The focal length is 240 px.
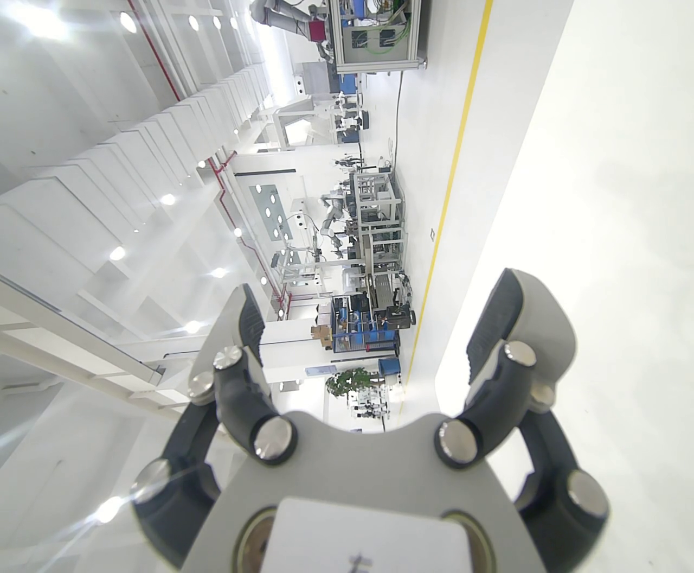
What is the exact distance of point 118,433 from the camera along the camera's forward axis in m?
4.425

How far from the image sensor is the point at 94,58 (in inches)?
132.54

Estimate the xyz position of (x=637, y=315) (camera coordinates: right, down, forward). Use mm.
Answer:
(216, 38, 193)

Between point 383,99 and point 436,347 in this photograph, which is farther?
point 383,99

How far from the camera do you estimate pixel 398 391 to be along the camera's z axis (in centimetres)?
583.6

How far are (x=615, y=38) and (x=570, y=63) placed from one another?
0.140 feet

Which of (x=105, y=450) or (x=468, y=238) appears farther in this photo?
(x=105, y=450)

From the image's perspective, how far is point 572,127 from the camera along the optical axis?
0.233 metres

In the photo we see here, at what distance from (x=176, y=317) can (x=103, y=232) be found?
2561 millimetres

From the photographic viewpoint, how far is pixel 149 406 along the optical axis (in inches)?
198.06

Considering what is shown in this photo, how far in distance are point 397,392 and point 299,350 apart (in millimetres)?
2599

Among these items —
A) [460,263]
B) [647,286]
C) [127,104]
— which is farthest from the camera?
[127,104]

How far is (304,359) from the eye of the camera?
5.757m

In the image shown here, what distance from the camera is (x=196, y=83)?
4724mm

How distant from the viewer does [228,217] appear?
6448 millimetres

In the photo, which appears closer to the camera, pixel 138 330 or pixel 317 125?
pixel 138 330

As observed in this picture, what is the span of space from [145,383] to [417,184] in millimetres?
5974

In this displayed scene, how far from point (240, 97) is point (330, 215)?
3852 mm

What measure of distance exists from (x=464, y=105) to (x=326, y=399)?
7308mm

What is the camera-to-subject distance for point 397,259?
15.577 ft

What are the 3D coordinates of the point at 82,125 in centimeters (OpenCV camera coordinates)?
(-395.0, -196.6, 331.7)

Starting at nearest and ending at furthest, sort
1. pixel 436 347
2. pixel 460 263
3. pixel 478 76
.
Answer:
pixel 478 76 → pixel 460 263 → pixel 436 347

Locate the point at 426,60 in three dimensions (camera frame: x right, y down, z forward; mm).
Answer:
(604, -2142, 2495)
